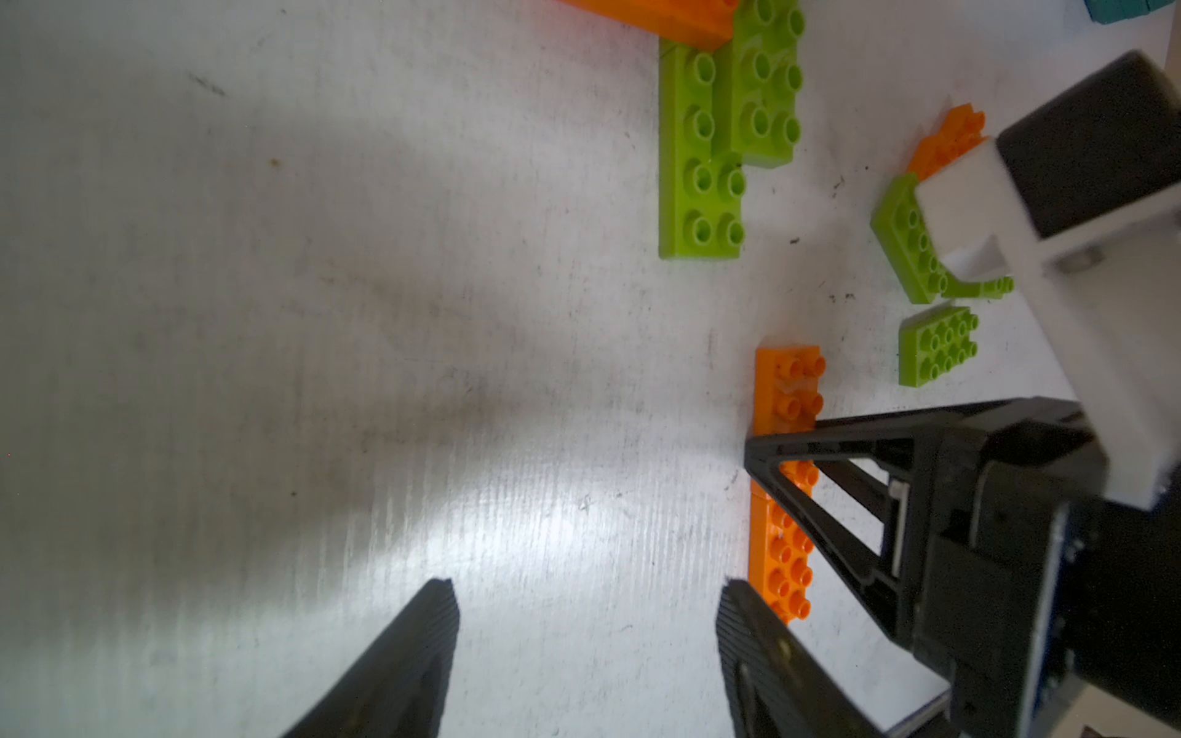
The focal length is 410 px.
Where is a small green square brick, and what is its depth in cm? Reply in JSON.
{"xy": [937, 344], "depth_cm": 23.1}
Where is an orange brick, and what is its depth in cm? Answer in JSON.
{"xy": [957, 136], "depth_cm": 22.3}
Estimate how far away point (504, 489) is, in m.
0.134
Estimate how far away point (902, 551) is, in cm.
13.2
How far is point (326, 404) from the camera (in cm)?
10.8
